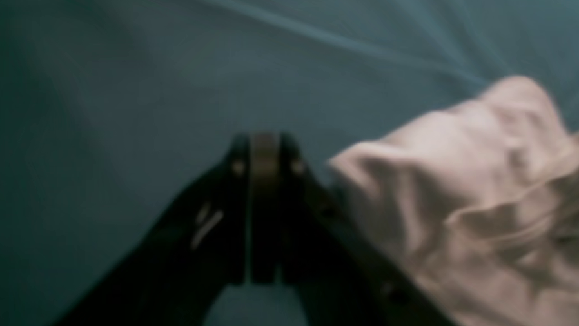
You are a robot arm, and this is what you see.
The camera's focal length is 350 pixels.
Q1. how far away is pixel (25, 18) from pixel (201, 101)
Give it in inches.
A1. 3.6 inches

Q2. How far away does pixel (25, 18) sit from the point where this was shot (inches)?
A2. 6.5 inches

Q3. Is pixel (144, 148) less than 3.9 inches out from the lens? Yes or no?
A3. no

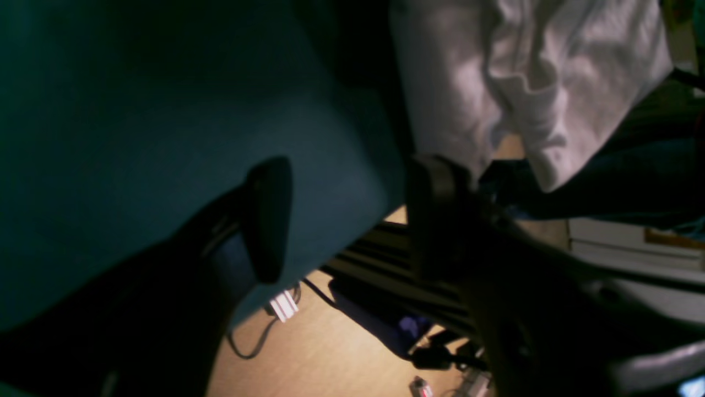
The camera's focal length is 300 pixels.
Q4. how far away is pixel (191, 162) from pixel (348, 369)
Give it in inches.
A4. 47.7 inches

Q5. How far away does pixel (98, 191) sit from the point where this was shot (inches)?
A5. 3.6 inches

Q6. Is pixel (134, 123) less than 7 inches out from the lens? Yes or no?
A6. yes

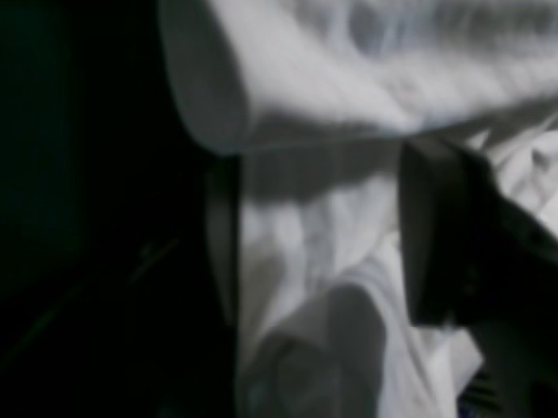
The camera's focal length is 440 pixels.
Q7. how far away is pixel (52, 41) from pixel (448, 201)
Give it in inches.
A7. 3.1 inches

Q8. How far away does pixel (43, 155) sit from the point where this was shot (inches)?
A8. 3.4 inches

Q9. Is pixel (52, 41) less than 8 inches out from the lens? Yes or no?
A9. yes

